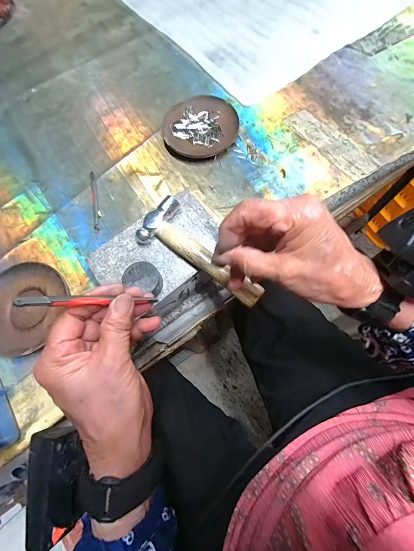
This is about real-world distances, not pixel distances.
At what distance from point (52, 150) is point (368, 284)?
482mm

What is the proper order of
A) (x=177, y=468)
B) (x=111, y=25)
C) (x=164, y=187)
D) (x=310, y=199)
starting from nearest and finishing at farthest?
(x=310, y=199)
(x=177, y=468)
(x=164, y=187)
(x=111, y=25)

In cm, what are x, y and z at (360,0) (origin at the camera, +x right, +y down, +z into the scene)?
(28.0, -50.3, 50.3)

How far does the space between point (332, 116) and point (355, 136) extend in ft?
0.17

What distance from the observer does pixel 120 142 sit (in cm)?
43.0

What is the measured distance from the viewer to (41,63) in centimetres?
50.2

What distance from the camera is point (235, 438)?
37.6 centimetres

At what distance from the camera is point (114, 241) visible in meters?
0.32

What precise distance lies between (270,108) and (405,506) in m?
0.49

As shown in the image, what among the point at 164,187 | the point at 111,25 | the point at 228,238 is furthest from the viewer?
the point at 111,25

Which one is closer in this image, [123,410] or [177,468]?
[123,410]

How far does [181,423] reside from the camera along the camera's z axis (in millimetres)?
365

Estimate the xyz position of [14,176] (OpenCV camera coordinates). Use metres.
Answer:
(-0.295, -0.151, 0.421)

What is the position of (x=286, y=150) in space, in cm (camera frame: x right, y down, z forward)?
(12.0, -18.8, 41.4)

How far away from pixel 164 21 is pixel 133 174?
34.2 centimetres

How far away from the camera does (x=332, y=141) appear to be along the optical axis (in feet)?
1.37

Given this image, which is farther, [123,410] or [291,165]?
[291,165]

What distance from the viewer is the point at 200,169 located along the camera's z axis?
0.41 metres

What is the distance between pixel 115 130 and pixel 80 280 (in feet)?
0.82

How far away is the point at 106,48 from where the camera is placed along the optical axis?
1.697ft

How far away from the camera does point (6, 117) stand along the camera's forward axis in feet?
1.51

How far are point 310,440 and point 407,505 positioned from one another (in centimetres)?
12.8

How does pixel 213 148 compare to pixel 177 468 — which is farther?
pixel 213 148
